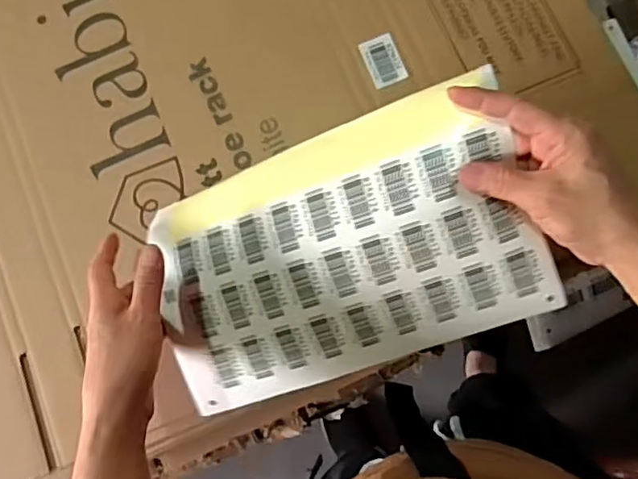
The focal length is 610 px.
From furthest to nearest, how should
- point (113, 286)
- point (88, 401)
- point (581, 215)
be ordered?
point (113, 286)
point (88, 401)
point (581, 215)

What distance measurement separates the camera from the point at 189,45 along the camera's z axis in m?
0.565

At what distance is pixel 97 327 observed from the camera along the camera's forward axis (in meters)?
0.426

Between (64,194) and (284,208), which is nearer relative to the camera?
(284,208)

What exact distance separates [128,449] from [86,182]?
0.257m

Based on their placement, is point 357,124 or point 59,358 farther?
point 59,358

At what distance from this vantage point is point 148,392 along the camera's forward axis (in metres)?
0.426

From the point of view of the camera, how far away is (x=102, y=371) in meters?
0.409

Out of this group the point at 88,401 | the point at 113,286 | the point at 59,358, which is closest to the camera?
the point at 88,401

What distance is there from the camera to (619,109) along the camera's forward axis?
506 mm

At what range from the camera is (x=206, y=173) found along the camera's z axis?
54.5cm

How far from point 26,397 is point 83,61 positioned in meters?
0.313

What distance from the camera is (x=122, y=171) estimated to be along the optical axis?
55.3 centimetres

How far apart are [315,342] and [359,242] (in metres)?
0.089

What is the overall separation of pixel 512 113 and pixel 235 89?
0.266 meters

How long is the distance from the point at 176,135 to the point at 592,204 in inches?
13.91

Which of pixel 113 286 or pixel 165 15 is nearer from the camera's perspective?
pixel 113 286

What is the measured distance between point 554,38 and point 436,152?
206 millimetres

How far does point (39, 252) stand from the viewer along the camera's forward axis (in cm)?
54.4

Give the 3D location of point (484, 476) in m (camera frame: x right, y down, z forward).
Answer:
(0.120, 0.172, 0.446)

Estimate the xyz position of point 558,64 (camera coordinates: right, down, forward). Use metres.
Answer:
(0.205, -0.150, 0.531)

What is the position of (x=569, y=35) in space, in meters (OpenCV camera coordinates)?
(0.216, -0.176, 0.534)

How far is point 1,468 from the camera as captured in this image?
1.687 feet
